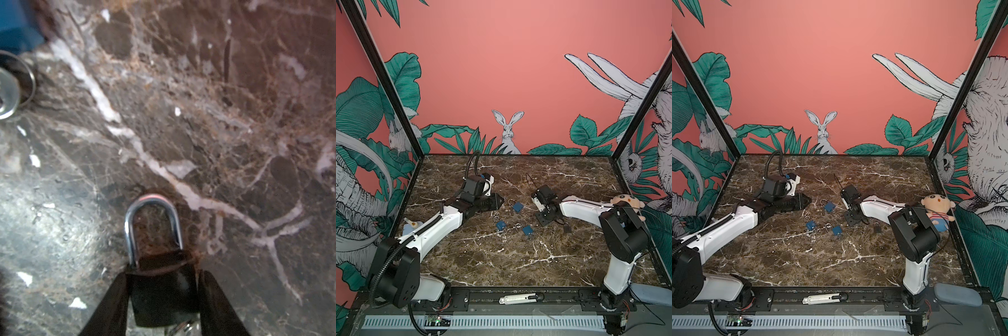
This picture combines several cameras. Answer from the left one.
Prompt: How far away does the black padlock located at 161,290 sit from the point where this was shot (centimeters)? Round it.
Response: 8 cm

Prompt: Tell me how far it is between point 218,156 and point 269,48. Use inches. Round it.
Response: 2 in

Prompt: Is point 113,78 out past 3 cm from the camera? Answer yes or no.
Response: Yes

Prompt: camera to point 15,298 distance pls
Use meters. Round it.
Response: 0.09 m

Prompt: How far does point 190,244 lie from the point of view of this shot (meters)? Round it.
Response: 0.10 m

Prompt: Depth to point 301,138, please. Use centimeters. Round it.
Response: 10 cm

